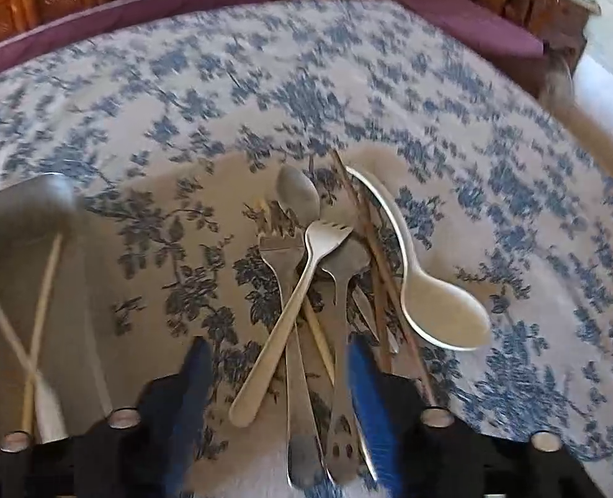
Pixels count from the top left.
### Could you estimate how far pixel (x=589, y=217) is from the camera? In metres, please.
0.308 metres.

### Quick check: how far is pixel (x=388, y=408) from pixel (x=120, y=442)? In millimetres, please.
63 millimetres

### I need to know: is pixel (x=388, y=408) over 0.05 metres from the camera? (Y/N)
Y

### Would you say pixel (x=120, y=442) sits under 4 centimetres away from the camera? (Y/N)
N

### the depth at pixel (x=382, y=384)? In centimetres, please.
Somewhere near 9.6 centimetres.

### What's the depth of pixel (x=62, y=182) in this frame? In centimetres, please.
Roughly 19.8 centimetres.

